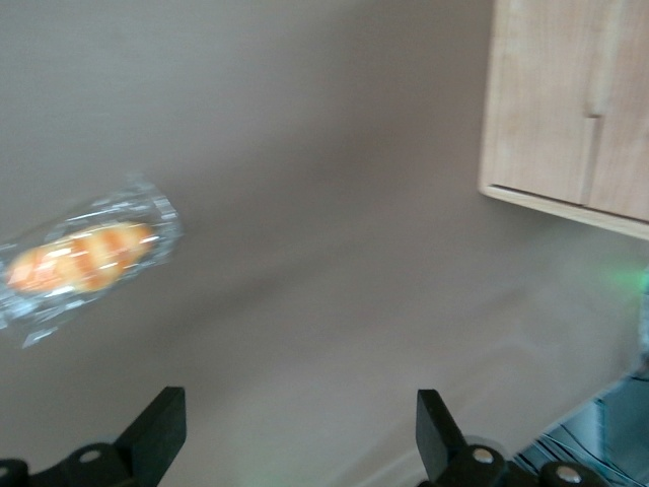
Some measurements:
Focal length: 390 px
Measured only along the gripper's pointing direction, how far away from the fingertips is the oak-grain box at (568,101)?
[A] 600 millimeters [B] 151 millimeters [C] 301 millimeters [D] 1196 millimeters
C

Measured only along the gripper's pointing direction, how far away from the fingertips is the wrapped bread roll at (80,259)?
[A] 914 millimeters [B] 470 millimeters [C] 124 millimeters [D] 241 millimeters
D

What translation, sideways and vertical only, points the jaws at the oak-grain box at (568,101)?
[A] left by 282 millimeters and down by 168 millimeters [B] right by 282 millimeters and down by 168 millimeters [C] left by 282 millimeters and up by 168 millimeters [D] right by 282 millimeters and up by 168 millimeters
D

Tell me which way, left or right, the TCP should go for the wrapped bread roll at (80,259).
[A] left [B] right
A

